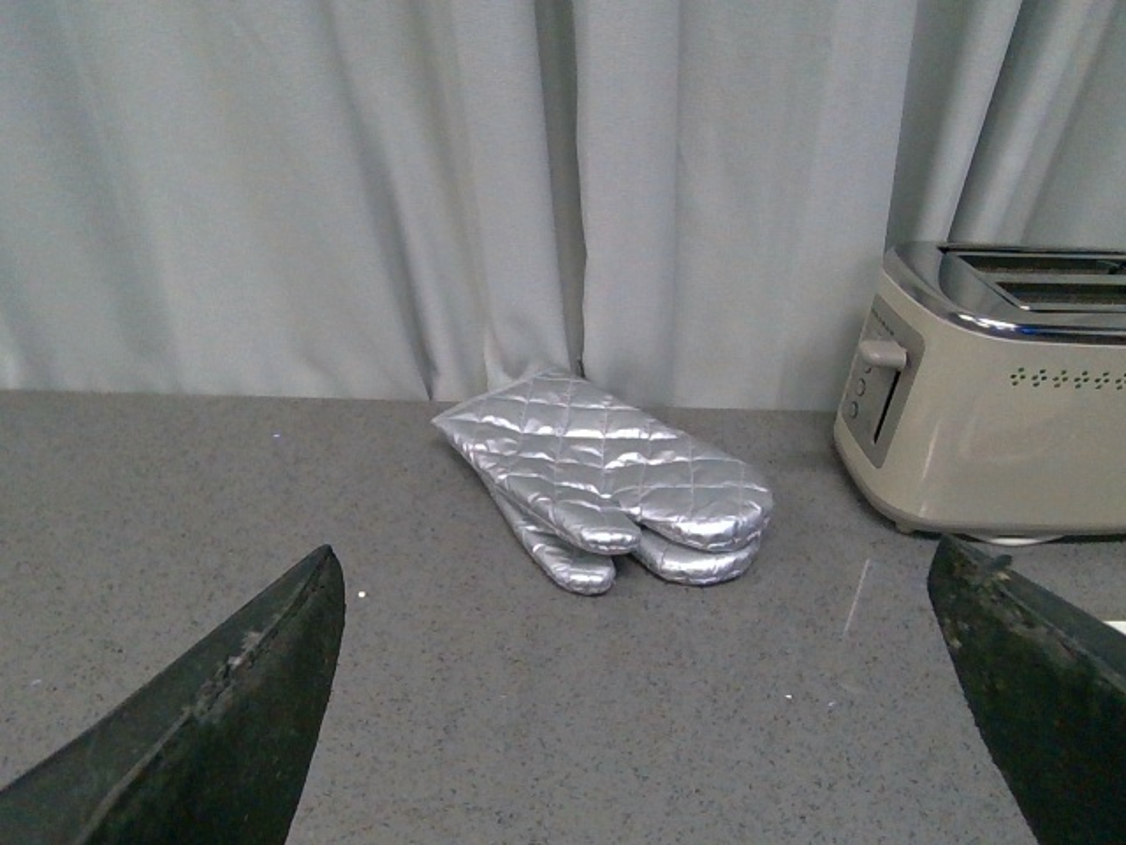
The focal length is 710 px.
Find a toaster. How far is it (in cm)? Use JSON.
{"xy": [979, 426], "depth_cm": 47.4}
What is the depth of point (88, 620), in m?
0.444
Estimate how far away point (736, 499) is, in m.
0.494
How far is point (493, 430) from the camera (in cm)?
58.8
